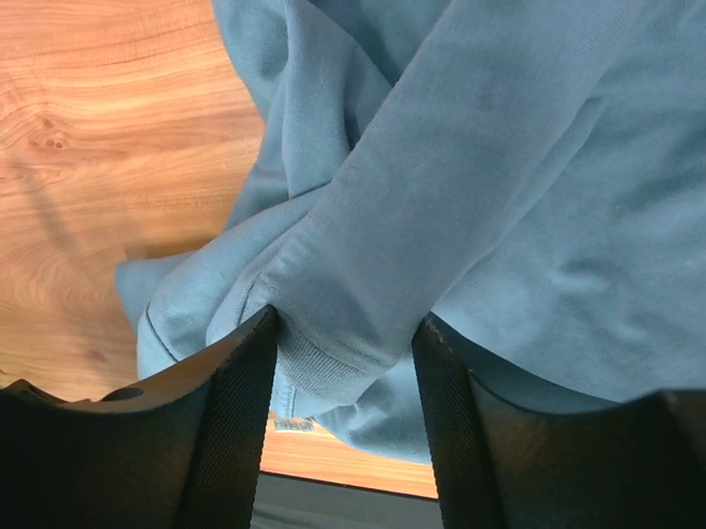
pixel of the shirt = 496,198
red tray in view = No.
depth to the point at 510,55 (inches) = 4.8
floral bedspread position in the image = Not in the image.
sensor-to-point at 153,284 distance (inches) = 9.0
